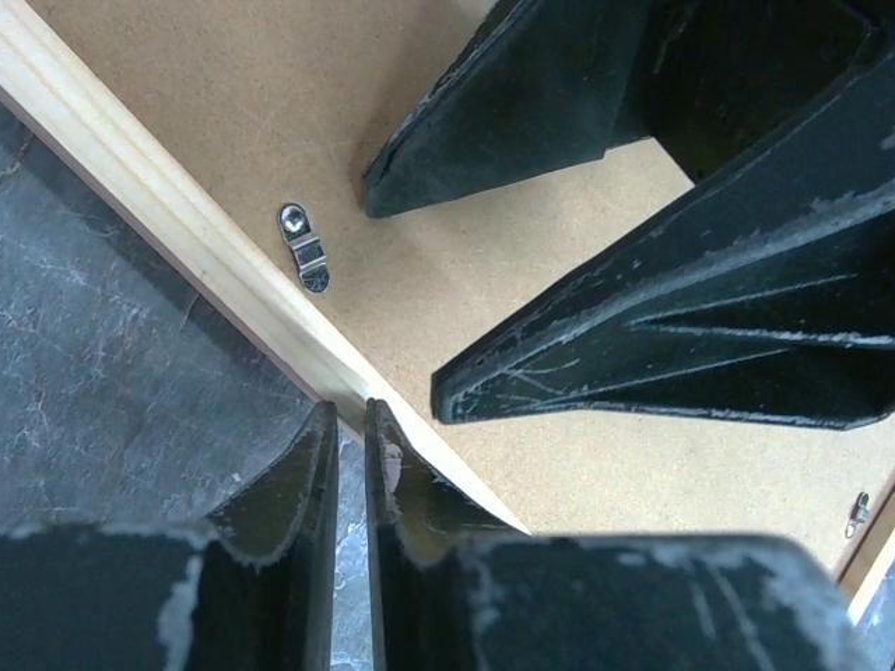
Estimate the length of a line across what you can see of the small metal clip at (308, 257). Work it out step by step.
Actual size ≈ 2.3 cm
Edges: (288, 204), (322, 292)
Size in the image = √((322 − 288)² + (292 − 204)²) = 94 px
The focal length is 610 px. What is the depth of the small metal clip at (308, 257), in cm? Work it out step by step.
Depth = focal length × actual size ÷ size in the image = 610 × 2.3 ÷ 94 = 14.9 cm
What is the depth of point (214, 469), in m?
0.156
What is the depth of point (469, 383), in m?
0.105
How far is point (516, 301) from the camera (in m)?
0.179
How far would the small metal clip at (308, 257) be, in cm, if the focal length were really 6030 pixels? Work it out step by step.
Depth = focal length × actual size ÷ size in the image = 6030 × 2.3 ÷ 94 = 147.5 cm
